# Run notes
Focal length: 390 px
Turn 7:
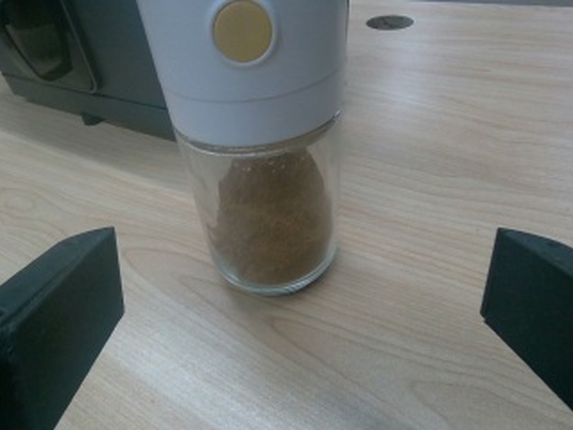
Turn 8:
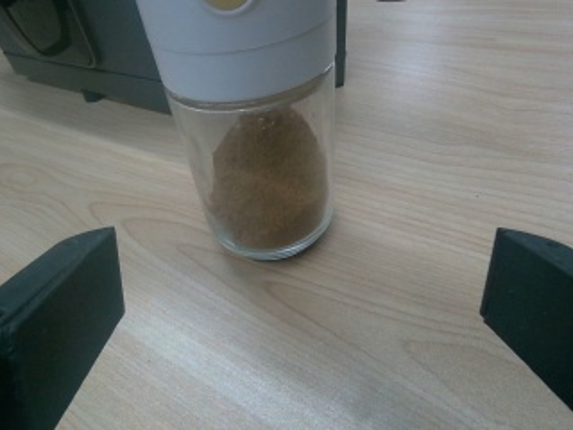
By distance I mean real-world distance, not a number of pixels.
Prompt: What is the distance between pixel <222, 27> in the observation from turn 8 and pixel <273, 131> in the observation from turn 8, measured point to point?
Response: About 34 millimetres

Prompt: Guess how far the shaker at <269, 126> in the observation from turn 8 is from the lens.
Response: About 116 millimetres

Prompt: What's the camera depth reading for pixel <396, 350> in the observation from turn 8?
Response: About 133 millimetres

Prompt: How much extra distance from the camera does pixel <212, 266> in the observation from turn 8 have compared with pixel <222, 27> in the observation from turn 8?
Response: About 74 millimetres

